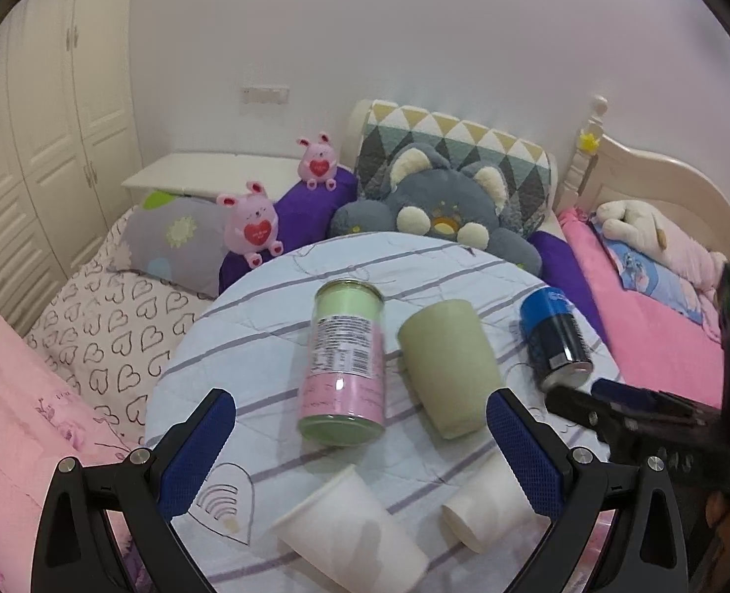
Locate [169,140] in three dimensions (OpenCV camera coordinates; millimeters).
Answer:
(-1073, -873, 1264)

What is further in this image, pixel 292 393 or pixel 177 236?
pixel 177 236

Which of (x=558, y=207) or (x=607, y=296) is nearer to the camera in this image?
(x=607, y=296)

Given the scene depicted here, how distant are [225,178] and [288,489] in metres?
1.21

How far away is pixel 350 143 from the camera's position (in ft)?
3.11

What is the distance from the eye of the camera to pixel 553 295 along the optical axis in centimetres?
30.3

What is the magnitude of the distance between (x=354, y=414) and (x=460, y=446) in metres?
0.12

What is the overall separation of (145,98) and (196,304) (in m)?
1.35

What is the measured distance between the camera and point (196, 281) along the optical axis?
0.86 metres

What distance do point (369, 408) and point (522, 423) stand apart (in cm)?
12.6

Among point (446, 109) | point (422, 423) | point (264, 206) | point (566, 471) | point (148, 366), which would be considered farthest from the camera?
point (446, 109)

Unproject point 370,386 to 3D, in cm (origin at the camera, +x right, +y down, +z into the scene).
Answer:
(0.4, 6.3, 20.5)

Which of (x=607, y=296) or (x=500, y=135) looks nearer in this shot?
(x=607, y=296)

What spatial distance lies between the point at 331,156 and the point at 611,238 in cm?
100.6

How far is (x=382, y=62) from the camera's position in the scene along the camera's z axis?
863 millimetres

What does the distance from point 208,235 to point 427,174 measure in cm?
70.0

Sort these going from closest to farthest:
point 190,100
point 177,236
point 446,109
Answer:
point 177,236 < point 446,109 < point 190,100

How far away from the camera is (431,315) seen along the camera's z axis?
0.842 feet

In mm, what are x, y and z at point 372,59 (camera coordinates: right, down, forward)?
(33, -862, 862)

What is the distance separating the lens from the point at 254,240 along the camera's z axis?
56.1cm

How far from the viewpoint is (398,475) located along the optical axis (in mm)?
213

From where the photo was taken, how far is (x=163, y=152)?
1.33m

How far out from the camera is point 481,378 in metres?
0.22
